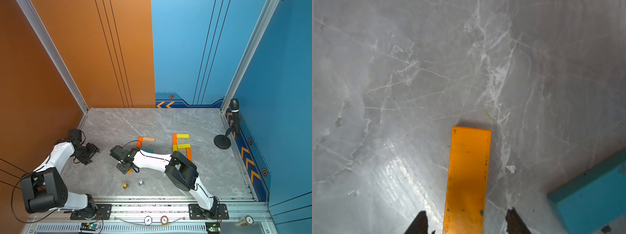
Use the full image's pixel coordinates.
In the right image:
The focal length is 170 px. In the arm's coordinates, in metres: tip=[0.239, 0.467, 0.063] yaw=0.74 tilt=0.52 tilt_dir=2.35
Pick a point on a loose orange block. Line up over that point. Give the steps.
Loose orange block: at (467, 193)
Spot straight below the gripper: (469, 202)
Gap right in the picture: about -0.002 m
Gap up in the picture: about 0.006 m
Picture right, in the arm's axes = (cos(yaw), sin(yaw)) = (cos(0.74), sin(0.74)) = (0.738, 0.674)
Picture up, in the arm's axes = (-sin(yaw), cos(yaw)) = (-0.674, 0.738)
Move = gap right * picture right + gap up * picture up = -0.002 * (0.738, 0.674) + 0.006 * (-0.674, 0.738) = (-0.006, 0.003) m
Target = tip + move = (0.239, 0.467) + (-0.006, 0.003) = (0.233, 0.470) m
Length of the move = sqrt((-0.006)^2 + 0.003^2) = 0.007 m
Lined up already (within 0.02 m)? 0.007 < 0.02, so yes
